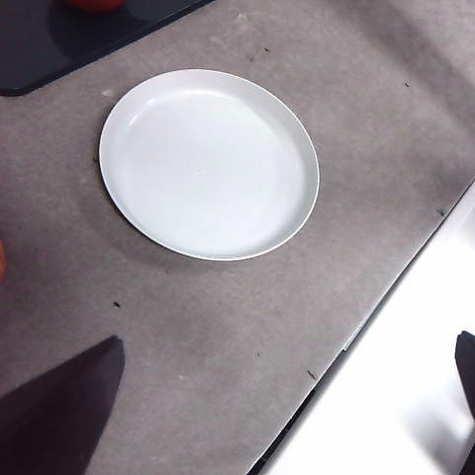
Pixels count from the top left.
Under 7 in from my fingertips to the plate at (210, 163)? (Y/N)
N
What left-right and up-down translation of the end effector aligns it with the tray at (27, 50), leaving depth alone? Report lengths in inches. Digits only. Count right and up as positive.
(-8.9, 3.4)
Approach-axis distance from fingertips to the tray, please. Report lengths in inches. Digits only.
12.3
